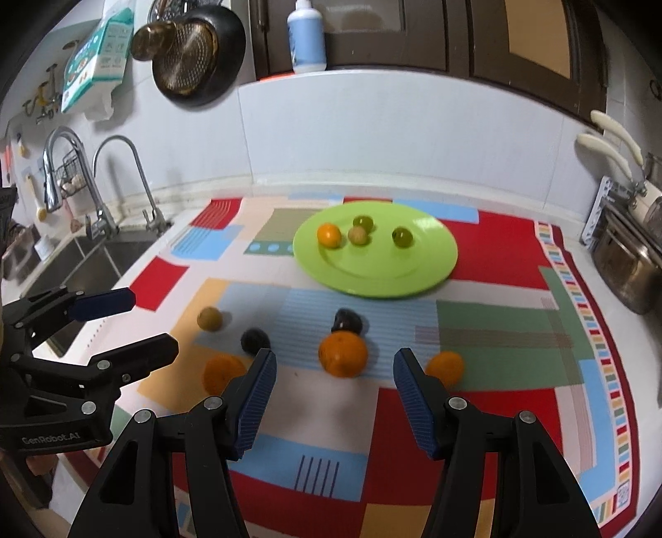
The estimated depth of the tan fruit at pixel (209, 318) from the camera is 238 mm.
The distance from the camera to the point at (417, 304) comes out to 263 mm.
From the viewpoint of this photo, the green plate at pixel (413, 272) is 286 mm away.
The camera is separated from the point at (133, 359) by 91 mm.
Measured from the camera, the point at (286, 147) is 402 mm away.
